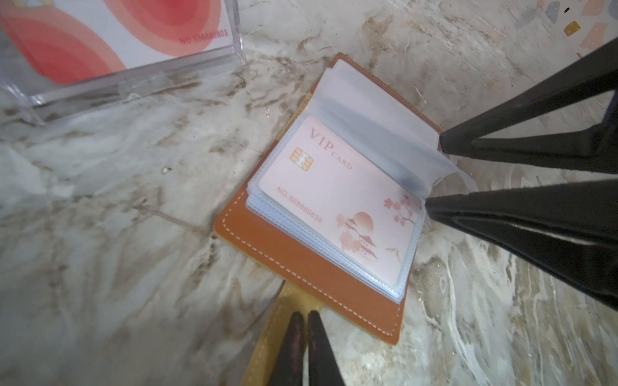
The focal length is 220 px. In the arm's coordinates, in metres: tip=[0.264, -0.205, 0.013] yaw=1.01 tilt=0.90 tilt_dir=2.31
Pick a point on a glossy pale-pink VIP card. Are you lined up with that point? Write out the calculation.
Glossy pale-pink VIP card: at (334, 206)
Going straight down, the gripper lands at: (298, 327)
Offset right in the image ~ 0.016 m
Offset up in the image ~ 0.052 m
Image right, in the arm's axes = (cos(yaw), sin(yaw)) = (cos(1.01), sin(1.01)) = (0.532, 0.847)
Image up, in the arm's axes = (-sin(yaw), cos(yaw)) = (-0.847, 0.532)
Move = offset right * image right + offset up * image up = 0.016 * (0.532, 0.847) + 0.052 * (-0.847, 0.532) = (-0.036, 0.041) m
New position = tip + move = (0.264, -0.205) + (-0.036, 0.041) = (0.228, -0.164) m
Length of the move = sqrt((-0.036)**2 + 0.041**2) = 0.055 m
Lined up (within 0.02 m)? 0.055 >= 0.02, so no
